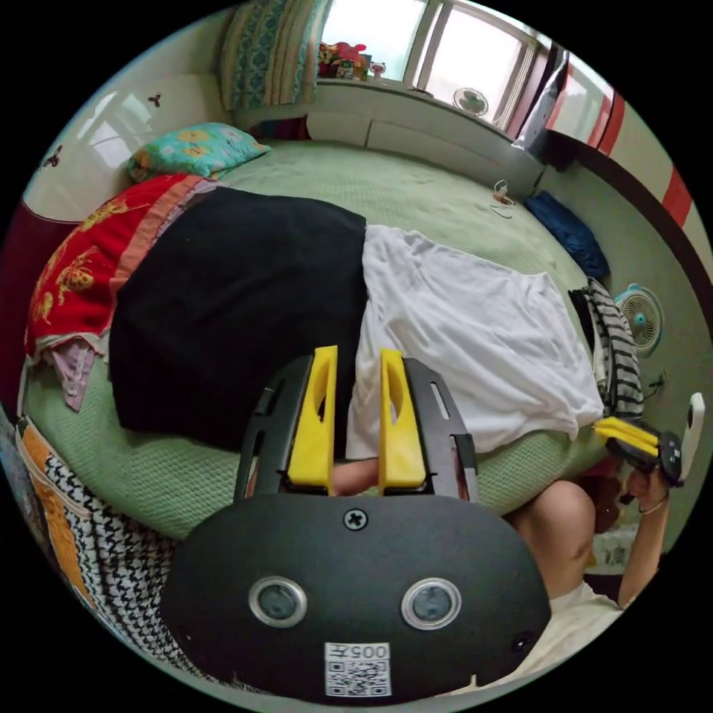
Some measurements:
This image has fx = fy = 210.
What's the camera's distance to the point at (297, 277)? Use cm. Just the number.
28

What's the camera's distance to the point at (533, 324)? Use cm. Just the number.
40

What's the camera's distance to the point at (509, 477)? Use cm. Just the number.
26

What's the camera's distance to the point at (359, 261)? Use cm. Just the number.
36

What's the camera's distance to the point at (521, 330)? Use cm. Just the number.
38

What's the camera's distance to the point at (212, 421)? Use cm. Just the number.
21

